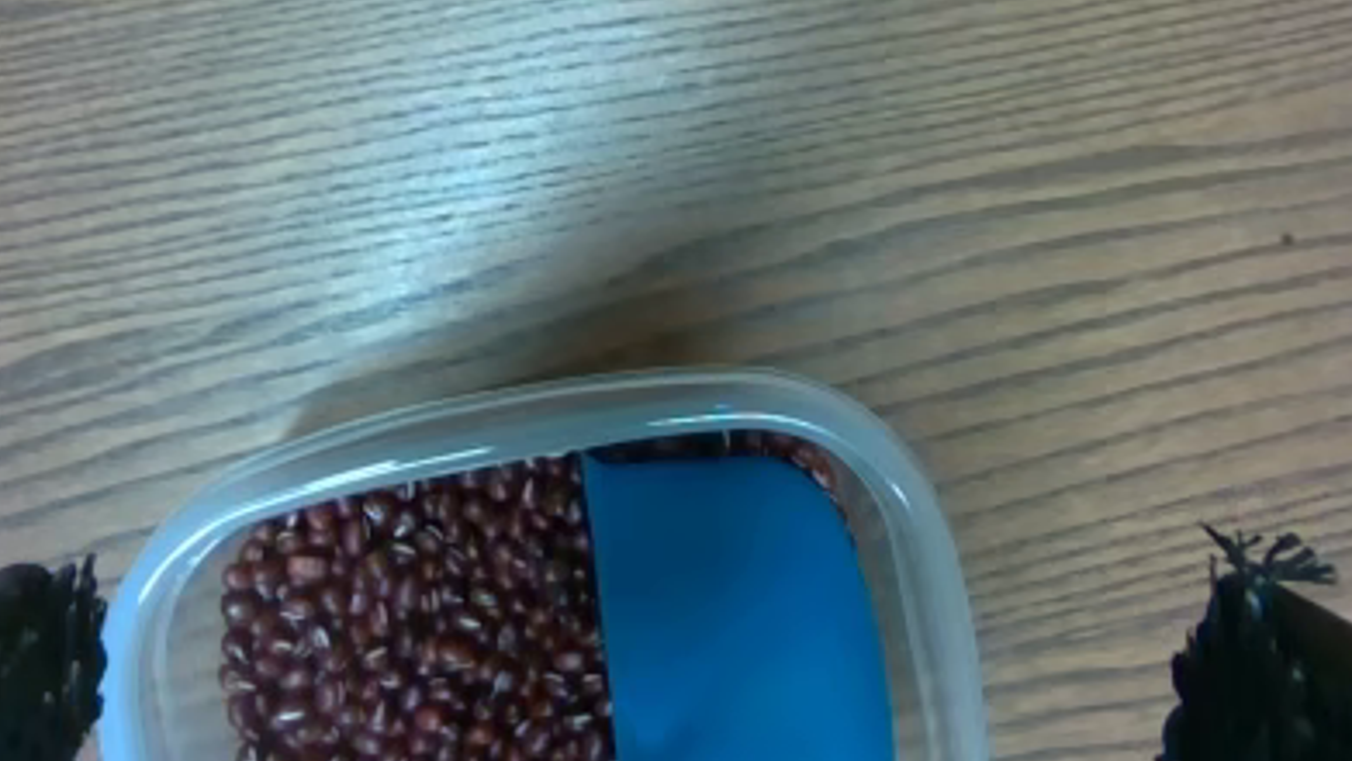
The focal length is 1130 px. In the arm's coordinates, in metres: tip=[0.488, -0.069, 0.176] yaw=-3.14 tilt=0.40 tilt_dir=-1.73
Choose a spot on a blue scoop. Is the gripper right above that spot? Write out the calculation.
Blue scoop: pixel (752, 721)
Spot straight below the gripper: (614, 388)
Error right in the image: about 0.022 m
Error up in the image: about -0.052 m
Image right, in the arm's axes = (cos(yaw), sin(yaw)) = (cos(-3.14), sin(-3.14)) = (-1.000, -0.002)
Image up, in the arm's axes = (-sin(yaw), cos(yaw)) = (0.002, -1.000)
Move = error right * image right + error up * image up = 0.022 * (-1.000, -0.002) + (-0.052) * (0.002, -1.000) = (-0.022, 0.052) m
New position = tip + move = (0.488, -0.069) + (-0.022, 0.052) = (0.466, -0.017) m
Distance to move = sqrt((-0.022)^2 + 0.052^2) = 0.056 m
Lined up (within 0.02 m)? 0.056 >= 0.02, so no
